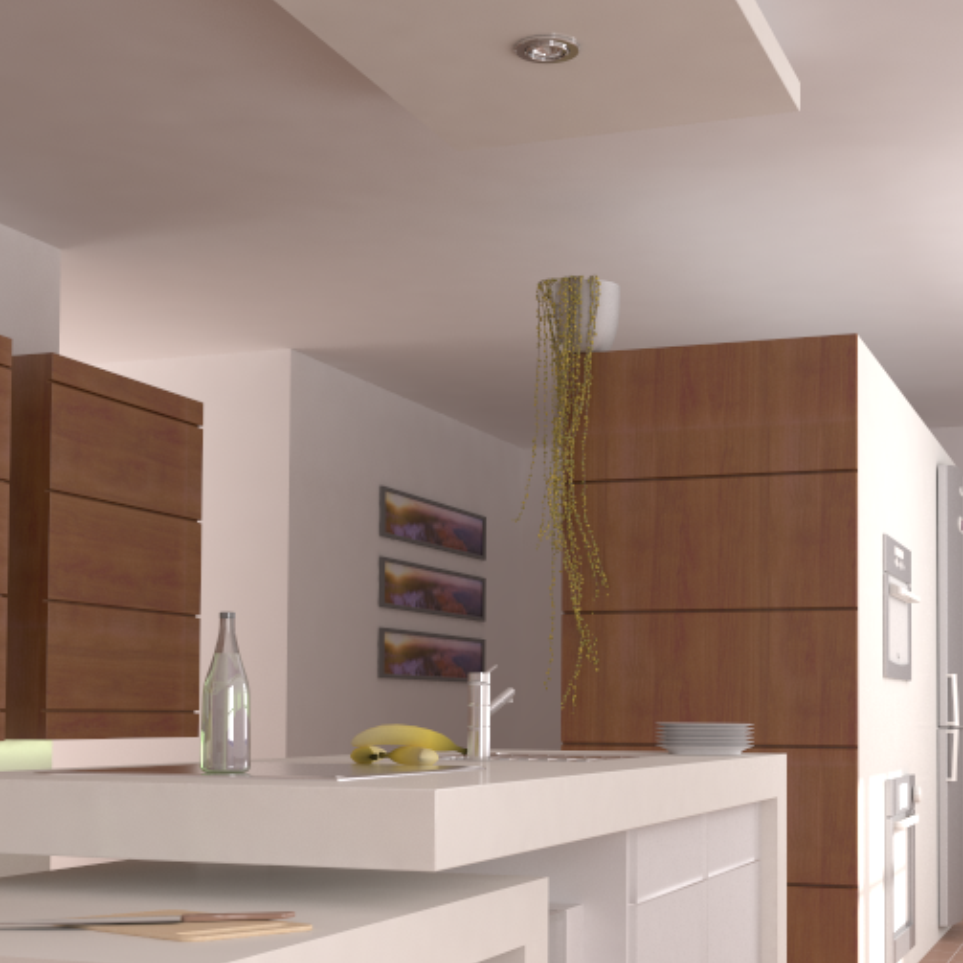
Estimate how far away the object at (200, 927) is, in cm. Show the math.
Edge pixels: (59, 925), (310, 925)
Real size ≈ 28.5 cm
Size in pixels = 310 - 59 = 251 px
Focal length ≈ 1700 px
Depth = focal length * real size / size in pixels = 1700 * 28.5 / 251 = 193.0 cm
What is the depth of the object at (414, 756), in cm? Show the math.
Edge pixels: (389, 752), (438, 759)
Real size ≈ 8.7 cm
Size in pixels = sqrt((438 - 389)^2 + (759 - 752)^2) = 49 px
Depth = focal length * real size / size in pixels = 1700 * 8.7 / 49 = 301.8 cm
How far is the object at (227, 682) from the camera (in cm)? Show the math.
Edge pixels: (225, 611), (224, 772)
Real size ≈ 23.1 cm
Size in pixels = sqrt((225 - 224)^2 + (772 - 611)^2) = 161 px
Depth = focal length * real size / size in pixels = 1700 * 23.1 / 161 = 243.9 cm
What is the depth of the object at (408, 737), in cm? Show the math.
Edge pixels: (352, 744), (463, 748)
Real size ≈ 19.5 cm
Size in pixels = sqrt((463 - 352)^2 + (748 - 744)^2) = 111 px
Depth = focal length * real size / size in pixels = 1700 * 19.5 / 111 = 298.6 cm
